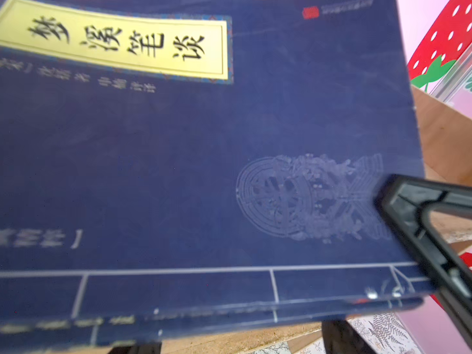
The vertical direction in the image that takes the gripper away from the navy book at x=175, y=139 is down.
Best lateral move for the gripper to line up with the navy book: left.
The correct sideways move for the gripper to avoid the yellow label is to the right.
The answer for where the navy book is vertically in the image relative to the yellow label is down.
